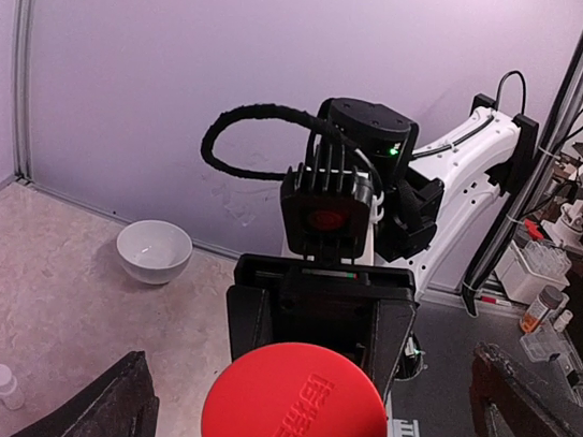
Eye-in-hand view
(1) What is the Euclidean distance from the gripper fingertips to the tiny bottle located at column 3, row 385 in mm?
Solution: 408mm
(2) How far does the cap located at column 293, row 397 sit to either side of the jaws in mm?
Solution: 5mm to the left
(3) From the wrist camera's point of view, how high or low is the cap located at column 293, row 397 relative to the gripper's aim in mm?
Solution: 3mm down
